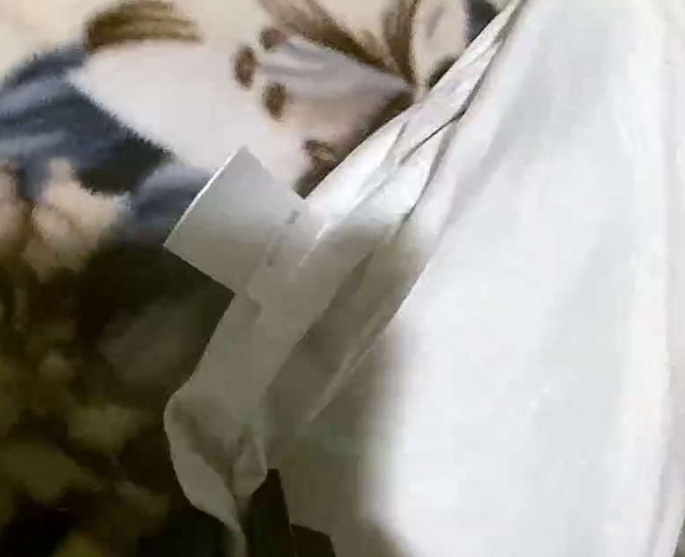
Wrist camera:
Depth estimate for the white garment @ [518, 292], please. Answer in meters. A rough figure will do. 0.16 m.
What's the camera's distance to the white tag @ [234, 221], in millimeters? 123 mm.
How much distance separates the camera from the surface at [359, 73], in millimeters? 149 mm.
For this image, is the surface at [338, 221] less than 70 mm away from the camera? No.
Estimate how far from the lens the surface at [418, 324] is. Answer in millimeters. 141 mm.
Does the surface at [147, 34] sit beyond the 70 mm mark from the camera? Yes.
